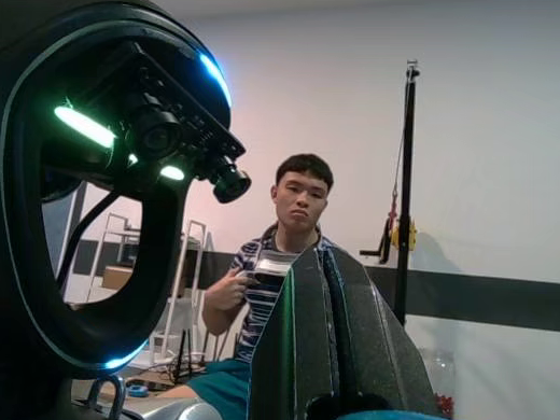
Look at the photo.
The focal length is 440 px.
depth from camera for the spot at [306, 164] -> around 111.7 centimetres
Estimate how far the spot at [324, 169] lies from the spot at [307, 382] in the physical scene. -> around 109.0 centimetres
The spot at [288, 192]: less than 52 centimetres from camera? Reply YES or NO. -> NO
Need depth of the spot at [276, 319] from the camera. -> around 7.8 centimetres
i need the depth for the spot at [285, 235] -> around 120.7 centimetres
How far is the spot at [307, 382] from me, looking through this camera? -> around 6.4 centimetres
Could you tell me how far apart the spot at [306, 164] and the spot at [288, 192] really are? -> around 8.6 centimetres
